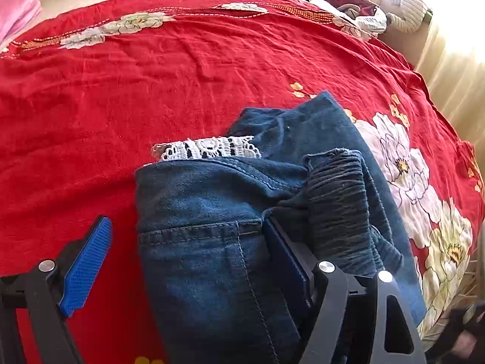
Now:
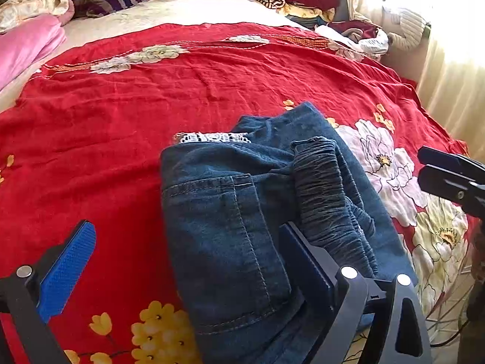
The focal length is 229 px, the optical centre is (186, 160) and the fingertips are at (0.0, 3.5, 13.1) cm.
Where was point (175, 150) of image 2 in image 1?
[156, 172]
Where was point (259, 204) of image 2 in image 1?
[271, 262]
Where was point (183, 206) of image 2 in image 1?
[171, 263]
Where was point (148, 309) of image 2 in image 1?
out of view
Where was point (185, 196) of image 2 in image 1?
[173, 248]
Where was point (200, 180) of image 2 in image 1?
[194, 227]
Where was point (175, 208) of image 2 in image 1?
[159, 264]
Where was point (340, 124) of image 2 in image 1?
[357, 118]
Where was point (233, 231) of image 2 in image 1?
[238, 296]
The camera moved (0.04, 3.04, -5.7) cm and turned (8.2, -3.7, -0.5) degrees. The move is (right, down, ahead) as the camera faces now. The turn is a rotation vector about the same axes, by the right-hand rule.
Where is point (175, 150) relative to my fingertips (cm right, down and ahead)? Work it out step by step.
Match in image 1: (156, 172)
Lens distortion: small
Without the rotation = (156, 172) rotated by (-8.2, 3.7, 0.5) degrees = (170, 205)
Shift in y = 205 - 150 = 55 px
Pixels from centre = 205 - 160 = 45 px
Depth = (focal length * move down - pixels from centre * move ahead) / shift = (229 * 3.04 - 45 * (-5.7)) / 55 = (696.16 - (-256.5)) / 55 = 952.66 / 55 = 17.3 cm
Right of the camera = (x - centre x) * depth / focal length = (175 - 186) * 17.3 / 229 = -0.8 cm
Down from the camera = (y - centre y) * depth / focal length = (150 - 160) * 17.3 / 229 = -0.8 cm
Offset = (right, down, depth) - fingertips = (-0.8, -0.8, 17.3) - (0.0, 3.5, 13.1) = (-0.8, -4.3, 4.2) cm
Between the fingers? no
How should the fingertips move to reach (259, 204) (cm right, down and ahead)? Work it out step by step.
Match in image 1: (271, 262)
Lens distortion: too large to triangulate
Depth by eye ≈ 13.8 cm
Right of the camera ≈ 4.6 cm
Down from the camera ≈ 2.8 cm
Offset = (right, down, depth) - fingertips = (4.6, 2.8, 13.8) - (0.0, 3.5, 13.1) = (4.6, -0.7, 0.7) cm
Between the fingers? maybe
